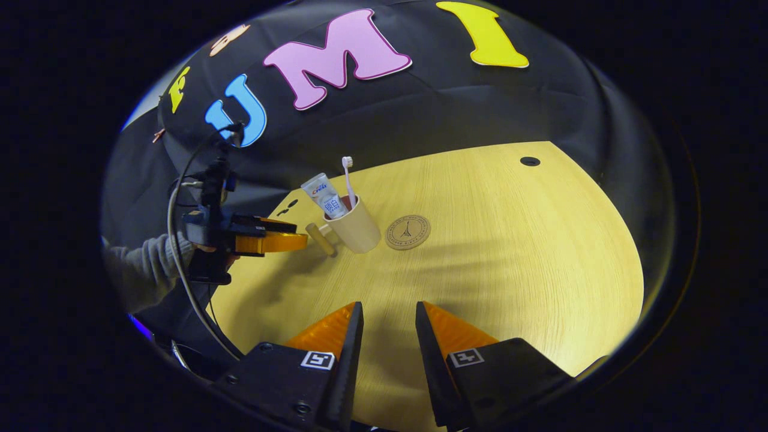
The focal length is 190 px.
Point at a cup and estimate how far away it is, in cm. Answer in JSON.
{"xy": [356, 228], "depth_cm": 34.2}
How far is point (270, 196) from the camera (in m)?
0.846
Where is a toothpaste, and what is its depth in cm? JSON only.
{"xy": [318, 188], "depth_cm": 31.3}
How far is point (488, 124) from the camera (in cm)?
41.8
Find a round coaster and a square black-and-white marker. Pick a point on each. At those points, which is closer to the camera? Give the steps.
Round coaster: at (409, 228), depth ≈ 36.2 cm
Square black-and-white marker: at (318, 360), depth ≈ 6.6 cm
Comparison: 6.6 < 36.2
Answer: square black-and-white marker
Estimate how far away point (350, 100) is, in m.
0.424
